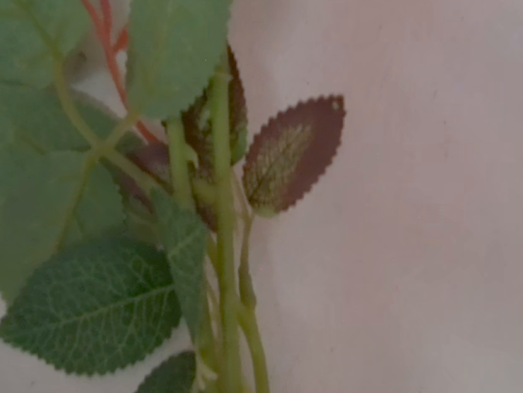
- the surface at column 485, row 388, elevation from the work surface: 0 mm
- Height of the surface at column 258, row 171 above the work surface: 26 mm
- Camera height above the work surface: 109 mm
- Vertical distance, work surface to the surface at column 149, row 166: 18 mm
